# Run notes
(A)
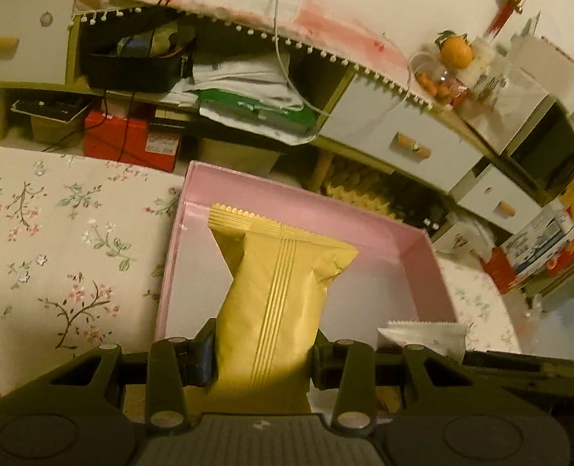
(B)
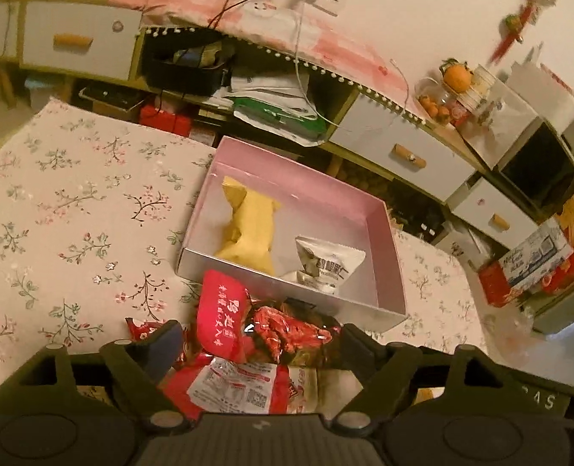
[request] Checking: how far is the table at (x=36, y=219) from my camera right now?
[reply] 0.247 m
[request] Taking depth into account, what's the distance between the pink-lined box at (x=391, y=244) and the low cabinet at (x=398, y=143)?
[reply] 0.532 m
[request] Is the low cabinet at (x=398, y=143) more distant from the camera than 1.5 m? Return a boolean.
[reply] False
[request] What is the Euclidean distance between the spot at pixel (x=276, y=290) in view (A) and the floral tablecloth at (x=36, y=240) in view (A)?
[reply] 0.188 m
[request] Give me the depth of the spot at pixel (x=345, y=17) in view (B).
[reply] 0.824 m
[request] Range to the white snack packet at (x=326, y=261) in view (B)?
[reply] 0.312 m
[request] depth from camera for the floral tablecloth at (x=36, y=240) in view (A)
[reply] 0.178 m
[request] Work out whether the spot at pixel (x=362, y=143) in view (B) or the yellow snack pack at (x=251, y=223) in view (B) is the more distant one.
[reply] The spot at pixel (x=362, y=143) in view (B)
